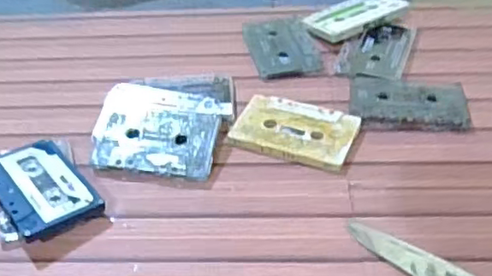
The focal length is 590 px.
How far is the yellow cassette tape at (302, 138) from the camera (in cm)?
50.6
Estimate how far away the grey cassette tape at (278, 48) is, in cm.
60.9
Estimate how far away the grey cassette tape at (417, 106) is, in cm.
52.8
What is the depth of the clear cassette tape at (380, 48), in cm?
59.1
